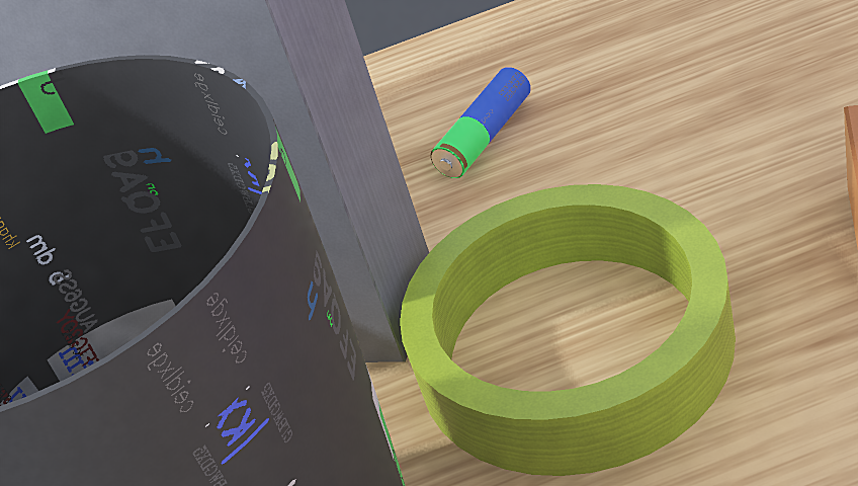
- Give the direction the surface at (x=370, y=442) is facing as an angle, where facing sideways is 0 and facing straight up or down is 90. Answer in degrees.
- About 2 degrees
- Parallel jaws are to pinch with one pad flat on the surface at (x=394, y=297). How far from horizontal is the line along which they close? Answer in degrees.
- About 0 degrees
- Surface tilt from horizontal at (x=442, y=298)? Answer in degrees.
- About 90 degrees
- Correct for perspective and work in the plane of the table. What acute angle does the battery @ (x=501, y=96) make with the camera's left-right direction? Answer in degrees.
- About 57 degrees
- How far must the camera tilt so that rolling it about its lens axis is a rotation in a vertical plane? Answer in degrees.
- About 40 degrees
